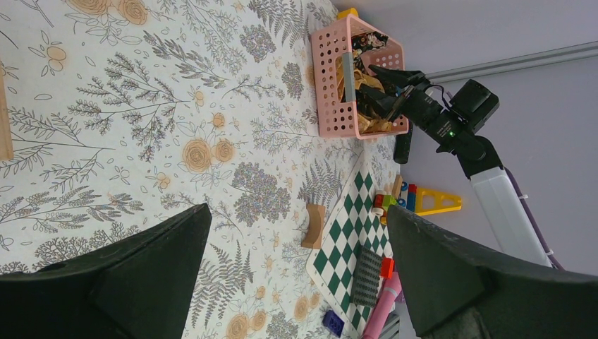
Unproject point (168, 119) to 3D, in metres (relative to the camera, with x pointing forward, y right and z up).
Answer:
(0.331, -0.144, 0.059)

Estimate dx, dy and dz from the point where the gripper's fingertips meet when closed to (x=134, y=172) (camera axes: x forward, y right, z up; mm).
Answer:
(151, -163, 19)

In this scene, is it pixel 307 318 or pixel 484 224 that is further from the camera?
pixel 484 224

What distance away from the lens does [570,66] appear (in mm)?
759

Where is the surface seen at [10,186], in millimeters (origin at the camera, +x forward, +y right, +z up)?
(227, -219, -11)

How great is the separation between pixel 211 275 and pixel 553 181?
842mm

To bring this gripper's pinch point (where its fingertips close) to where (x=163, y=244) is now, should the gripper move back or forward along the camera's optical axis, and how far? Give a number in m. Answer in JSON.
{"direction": "back", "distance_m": 0.050}

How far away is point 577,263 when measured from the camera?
28.04 inches

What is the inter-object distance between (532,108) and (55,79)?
3.233 feet

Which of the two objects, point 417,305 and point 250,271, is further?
point 250,271

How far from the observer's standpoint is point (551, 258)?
0.484m

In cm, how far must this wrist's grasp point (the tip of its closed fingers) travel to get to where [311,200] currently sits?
40.1

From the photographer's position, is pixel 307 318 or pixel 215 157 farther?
pixel 307 318

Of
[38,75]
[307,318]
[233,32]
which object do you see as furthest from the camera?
[307,318]

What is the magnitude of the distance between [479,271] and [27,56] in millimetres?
325

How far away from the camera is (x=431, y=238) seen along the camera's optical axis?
0.326 feet

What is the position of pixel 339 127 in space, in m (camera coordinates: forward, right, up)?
(0.542, 0.070, 0.081)

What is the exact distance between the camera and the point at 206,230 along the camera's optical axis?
0.472ft

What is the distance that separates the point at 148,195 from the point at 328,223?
0.365 m

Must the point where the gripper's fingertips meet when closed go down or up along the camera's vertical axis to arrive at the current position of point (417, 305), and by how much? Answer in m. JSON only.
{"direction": "down", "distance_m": 0.029}

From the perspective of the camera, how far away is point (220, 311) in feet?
1.256

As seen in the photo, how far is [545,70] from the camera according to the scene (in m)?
0.785

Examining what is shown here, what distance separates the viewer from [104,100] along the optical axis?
10.98 inches

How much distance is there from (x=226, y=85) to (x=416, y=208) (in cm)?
69.2

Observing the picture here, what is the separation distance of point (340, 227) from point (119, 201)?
0.441m

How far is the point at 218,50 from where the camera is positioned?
386 mm

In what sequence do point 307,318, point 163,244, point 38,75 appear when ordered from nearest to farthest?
point 163,244, point 38,75, point 307,318
